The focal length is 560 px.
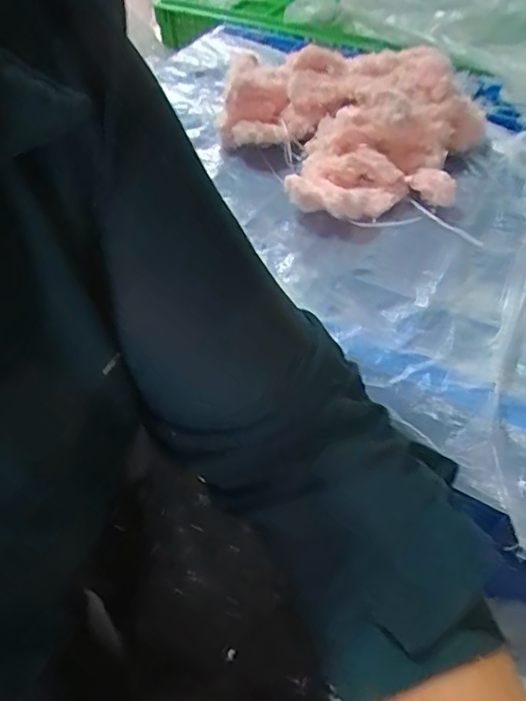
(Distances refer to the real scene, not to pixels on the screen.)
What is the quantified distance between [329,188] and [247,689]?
52.7cm

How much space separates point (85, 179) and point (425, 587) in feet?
0.681

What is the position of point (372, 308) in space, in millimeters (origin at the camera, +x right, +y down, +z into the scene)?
(123, -47, 625)

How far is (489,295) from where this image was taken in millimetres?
636

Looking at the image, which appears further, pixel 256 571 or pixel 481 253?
pixel 481 253

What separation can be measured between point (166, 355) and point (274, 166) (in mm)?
604

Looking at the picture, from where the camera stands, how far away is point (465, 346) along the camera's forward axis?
59.6 centimetres

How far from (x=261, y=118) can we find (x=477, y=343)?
43.5 centimetres

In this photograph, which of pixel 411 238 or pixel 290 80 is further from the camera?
pixel 290 80

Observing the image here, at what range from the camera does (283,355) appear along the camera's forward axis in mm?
269

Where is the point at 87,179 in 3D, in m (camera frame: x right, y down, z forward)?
(-0.061, -0.059, 0.193)

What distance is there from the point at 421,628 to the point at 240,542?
9.20 inches

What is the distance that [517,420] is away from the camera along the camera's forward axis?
0.536 metres

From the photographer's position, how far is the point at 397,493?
263 millimetres

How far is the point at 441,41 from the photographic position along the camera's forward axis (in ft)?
2.704

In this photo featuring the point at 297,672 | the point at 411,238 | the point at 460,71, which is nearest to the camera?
the point at 297,672

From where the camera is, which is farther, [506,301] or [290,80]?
[290,80]

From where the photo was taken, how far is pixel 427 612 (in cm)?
22.7

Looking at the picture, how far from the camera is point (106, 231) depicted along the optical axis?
0.206 meters

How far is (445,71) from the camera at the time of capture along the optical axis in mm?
713

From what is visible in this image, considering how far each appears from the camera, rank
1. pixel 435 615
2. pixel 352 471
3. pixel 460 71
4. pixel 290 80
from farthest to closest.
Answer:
1. pixel 460 71
2. pixel 290 80
3. pixel 352 471
4. pixel 435 615

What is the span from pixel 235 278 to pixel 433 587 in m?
0.157

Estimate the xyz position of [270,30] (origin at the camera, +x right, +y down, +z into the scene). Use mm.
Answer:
(13, -563, 984)
